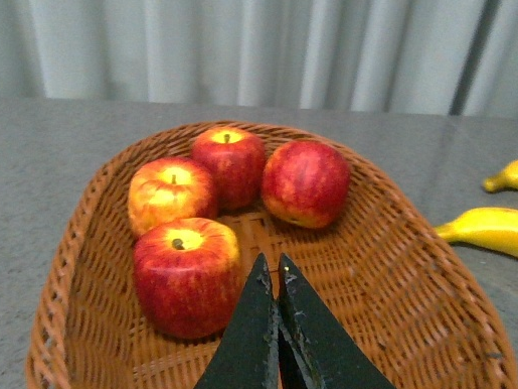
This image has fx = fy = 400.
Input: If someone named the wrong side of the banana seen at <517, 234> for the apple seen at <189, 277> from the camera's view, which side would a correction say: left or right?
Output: Left
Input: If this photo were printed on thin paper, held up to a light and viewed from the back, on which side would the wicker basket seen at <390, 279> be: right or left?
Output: Left
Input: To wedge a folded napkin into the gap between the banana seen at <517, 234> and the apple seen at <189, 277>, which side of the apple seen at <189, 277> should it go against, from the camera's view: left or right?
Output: Right
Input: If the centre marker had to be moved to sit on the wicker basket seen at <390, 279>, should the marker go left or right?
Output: Right
